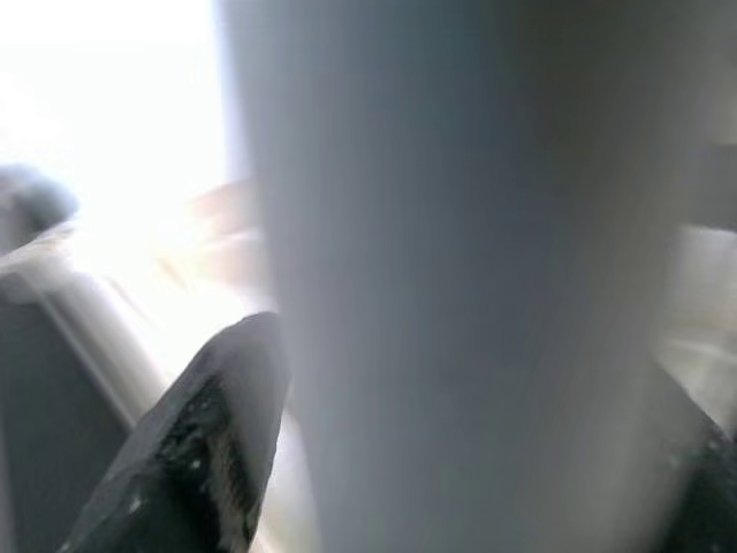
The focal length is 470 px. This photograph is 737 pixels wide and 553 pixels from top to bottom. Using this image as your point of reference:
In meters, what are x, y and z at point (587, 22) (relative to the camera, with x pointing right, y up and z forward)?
(0.044, 0.050, 0.092)

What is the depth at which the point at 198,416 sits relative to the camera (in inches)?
2.43

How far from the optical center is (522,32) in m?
0.086

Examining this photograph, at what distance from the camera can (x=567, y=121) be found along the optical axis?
0.301 feet

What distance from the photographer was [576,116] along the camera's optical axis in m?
0.093

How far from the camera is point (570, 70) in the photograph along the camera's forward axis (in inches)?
3.54

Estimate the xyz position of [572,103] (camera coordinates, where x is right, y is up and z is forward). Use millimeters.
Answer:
(40, 33, 92)

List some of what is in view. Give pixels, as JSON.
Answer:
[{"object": "leg", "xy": [462, 289]}]

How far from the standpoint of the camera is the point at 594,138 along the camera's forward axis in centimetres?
9.8

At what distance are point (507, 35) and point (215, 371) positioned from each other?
77 millimetres

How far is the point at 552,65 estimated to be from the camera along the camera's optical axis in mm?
87

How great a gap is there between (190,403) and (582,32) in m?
0.096

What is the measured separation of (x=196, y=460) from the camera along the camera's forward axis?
0.068 m
